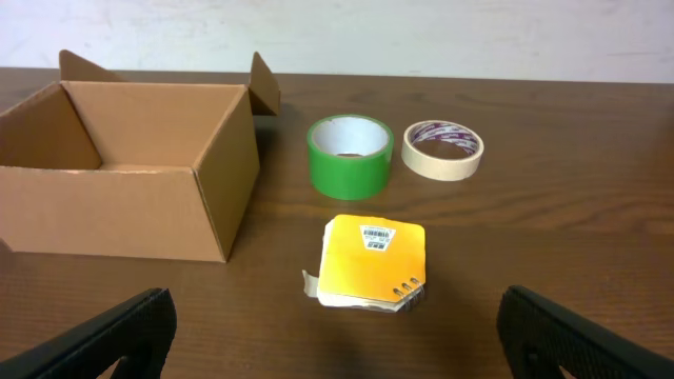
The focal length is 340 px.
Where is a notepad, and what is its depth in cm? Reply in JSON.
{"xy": [371, 261], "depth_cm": 27.1}
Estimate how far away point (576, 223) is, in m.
0.328
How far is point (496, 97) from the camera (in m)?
0.533
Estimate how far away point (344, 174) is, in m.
0.332
